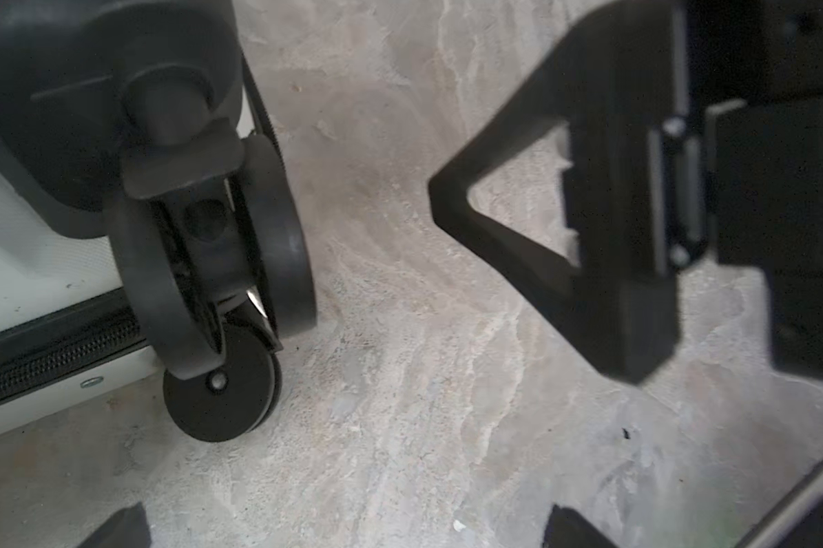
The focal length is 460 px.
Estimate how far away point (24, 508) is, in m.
0.249
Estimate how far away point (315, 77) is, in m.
0.367
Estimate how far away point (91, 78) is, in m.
0.113
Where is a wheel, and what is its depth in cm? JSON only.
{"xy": [217, 405], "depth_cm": 25.7}
